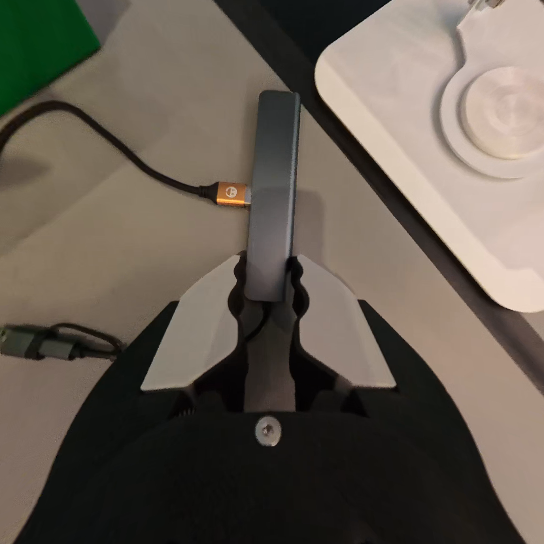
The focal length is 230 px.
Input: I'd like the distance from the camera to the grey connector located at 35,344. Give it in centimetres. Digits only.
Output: 14
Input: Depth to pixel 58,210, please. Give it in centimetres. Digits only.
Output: 15
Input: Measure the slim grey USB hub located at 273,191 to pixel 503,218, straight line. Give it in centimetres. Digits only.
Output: 15
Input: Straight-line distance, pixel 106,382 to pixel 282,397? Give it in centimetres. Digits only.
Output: 11
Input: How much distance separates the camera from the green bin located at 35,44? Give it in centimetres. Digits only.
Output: 14
